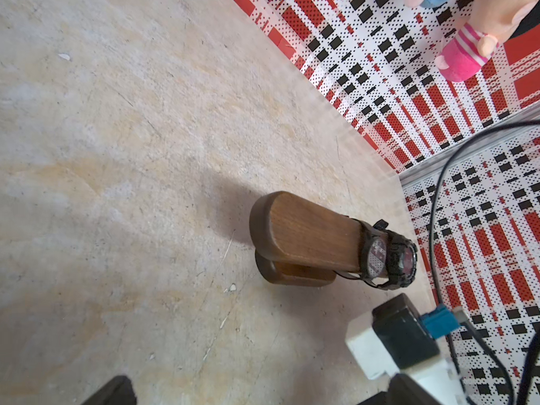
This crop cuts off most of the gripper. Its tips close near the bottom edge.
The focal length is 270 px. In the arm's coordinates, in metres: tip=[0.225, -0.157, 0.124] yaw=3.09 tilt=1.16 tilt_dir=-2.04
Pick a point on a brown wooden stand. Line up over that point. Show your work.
Brown wooden stand: at (312, 239)
Spot straight below the gripper: (134, 394)
Gap right in the image ≈ 0.085 m
Gap up in the image ≈ 0.102 m
Image right, in the arm's axes = (cos(yaw), sin(yaw)) = (cos(3.09), sin(3.09)) = (-0.999, 0.052)
Image up, in the arm's axes = (-sin(yaw), cos(yaw)) = (-0.052, -0.999)
Move = gap right × image right + gap up × image up = 0.085 × (-0.999, 0.052) + 0.102 × (-0.052, -0.999) = (-0.090, -0.097) m
Goal = tip + move = (0.225, -0.157) + (-0.090, -0.097) = (0.135, -0.254) m
Distance to move = √((-0.090)² + (-0.097)²) = 0.132 m
Lined up before the move (within 0.02 m)? 0.132 ≥ 0.02, so no
